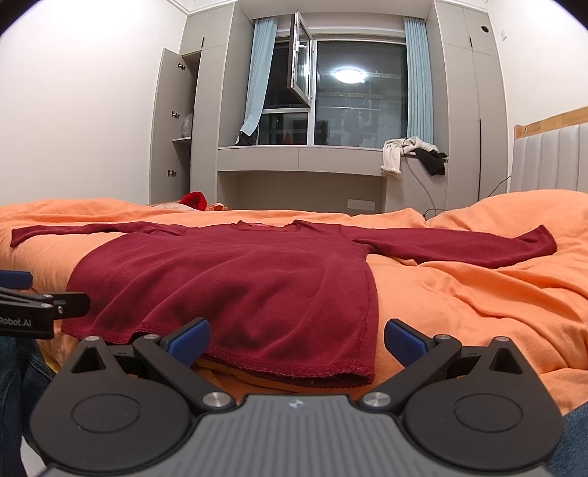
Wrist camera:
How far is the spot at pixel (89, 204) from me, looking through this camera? ~71 centimetres
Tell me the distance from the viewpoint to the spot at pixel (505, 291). ~27 centimetres
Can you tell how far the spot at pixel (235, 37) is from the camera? ~198 centimetres
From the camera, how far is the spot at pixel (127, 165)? ~183 centimetres
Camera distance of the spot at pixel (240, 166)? ~216 centimetres
